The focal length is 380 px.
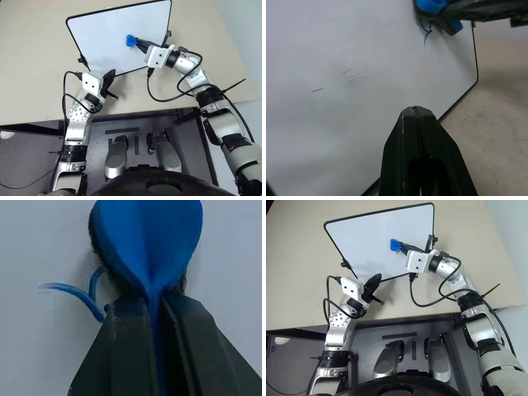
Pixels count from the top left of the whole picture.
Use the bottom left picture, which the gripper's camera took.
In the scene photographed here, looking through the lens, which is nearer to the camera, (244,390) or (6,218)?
(244,390)

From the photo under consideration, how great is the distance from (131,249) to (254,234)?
4.5 cm

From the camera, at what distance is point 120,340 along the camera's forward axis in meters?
0.074

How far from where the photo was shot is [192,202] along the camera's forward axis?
0.110 meters

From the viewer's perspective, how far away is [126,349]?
2.82 inches

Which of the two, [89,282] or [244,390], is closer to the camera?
[244,390]

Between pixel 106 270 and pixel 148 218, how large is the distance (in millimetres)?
22

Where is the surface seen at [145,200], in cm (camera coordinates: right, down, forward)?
(0.4, -2.9, 11.1)

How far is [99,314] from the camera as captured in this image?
11.9 cm

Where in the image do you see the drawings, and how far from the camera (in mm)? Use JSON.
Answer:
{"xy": [79, 293], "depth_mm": 121}

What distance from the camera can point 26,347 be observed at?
0.393 ft

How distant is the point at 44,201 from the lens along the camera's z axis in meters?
0.124

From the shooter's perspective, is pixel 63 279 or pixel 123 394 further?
pixel 63 279

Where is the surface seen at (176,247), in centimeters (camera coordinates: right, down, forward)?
(1.3, -1.4, 10.6)

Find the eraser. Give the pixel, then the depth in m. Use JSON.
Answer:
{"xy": [149, 237], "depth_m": 0.108}

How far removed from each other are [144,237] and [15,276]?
0.045 m

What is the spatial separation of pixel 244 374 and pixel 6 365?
0.255 ft

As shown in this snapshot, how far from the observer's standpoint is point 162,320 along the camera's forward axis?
8.9cm

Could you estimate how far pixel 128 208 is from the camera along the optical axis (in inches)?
4.31
